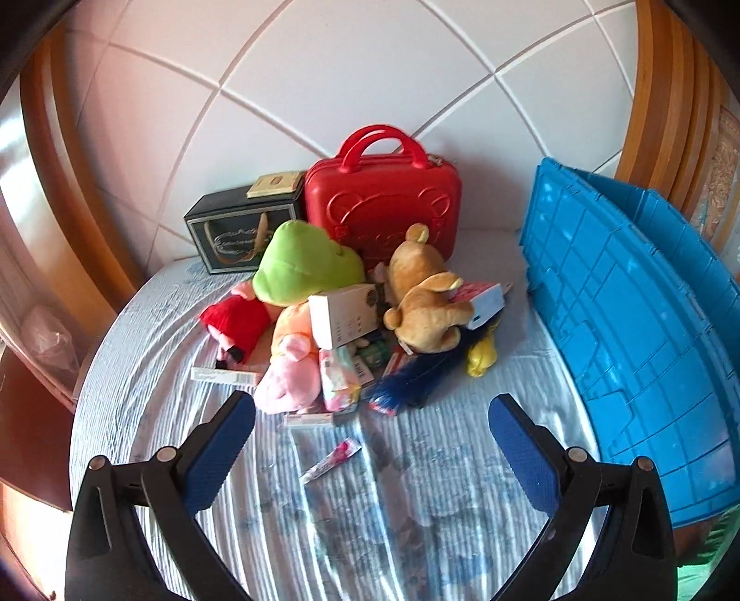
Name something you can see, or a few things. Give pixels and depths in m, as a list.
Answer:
- bed [352,509]: 0.320 m
- small pink tube [331,460]: 0.360 m
- white padded headboard [352,79]: 0.432 m

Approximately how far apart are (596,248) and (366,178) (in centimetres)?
37.7

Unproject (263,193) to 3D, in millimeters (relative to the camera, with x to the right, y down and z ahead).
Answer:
(-217, -244, 516)

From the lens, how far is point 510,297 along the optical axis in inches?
21.98

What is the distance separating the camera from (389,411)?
0.409m

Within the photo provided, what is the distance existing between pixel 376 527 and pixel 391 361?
0.848 feet

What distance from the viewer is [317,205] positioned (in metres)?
0.469

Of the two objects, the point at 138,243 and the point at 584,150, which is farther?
the point at 138,243

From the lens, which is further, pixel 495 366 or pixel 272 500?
pixel 495 366

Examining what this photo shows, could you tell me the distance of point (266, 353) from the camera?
1.609ft

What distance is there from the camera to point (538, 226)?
423 millimetres

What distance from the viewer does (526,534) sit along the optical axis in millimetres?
268

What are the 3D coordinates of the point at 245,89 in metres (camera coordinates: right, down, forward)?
(-0.260, -0.469, 0.414)

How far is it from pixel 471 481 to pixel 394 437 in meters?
0.134

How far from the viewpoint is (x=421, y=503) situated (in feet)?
1.055

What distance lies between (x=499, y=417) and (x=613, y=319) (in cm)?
31.4

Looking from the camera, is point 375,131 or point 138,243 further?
point 138,243

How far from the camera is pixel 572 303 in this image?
0.351 m
